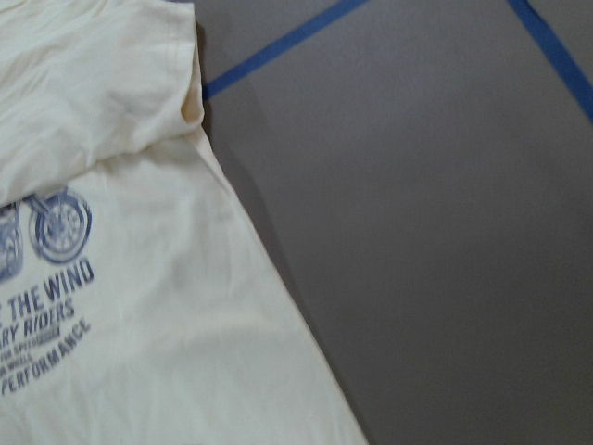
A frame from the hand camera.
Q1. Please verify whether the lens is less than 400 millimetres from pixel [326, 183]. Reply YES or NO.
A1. YES.

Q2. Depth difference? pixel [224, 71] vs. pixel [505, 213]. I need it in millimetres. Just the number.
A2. 58

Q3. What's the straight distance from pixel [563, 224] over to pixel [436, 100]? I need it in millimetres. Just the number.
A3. 89

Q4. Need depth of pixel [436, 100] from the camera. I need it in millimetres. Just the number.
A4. 231

